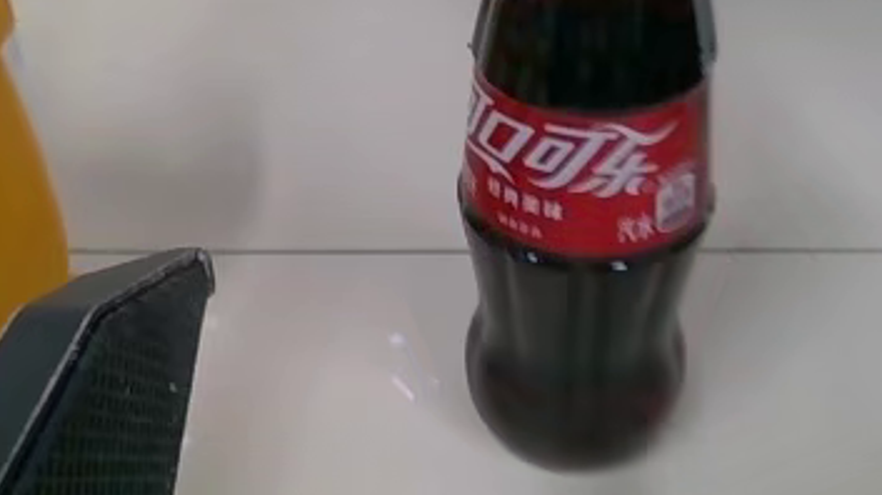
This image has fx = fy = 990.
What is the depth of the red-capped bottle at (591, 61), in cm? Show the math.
Physical size ≈ 5.0 cm
Edge pixels: (475, 60), (710, 64)
Apparent size = √((710 - 475)² + (64 - 60)²) = 235 px
Depth = focal length × physical size / apparent size = 990 × 5.0 / 235 = 21.1 cm
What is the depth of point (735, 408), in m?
0.270
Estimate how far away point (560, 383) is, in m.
0.249
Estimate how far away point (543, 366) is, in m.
0.245
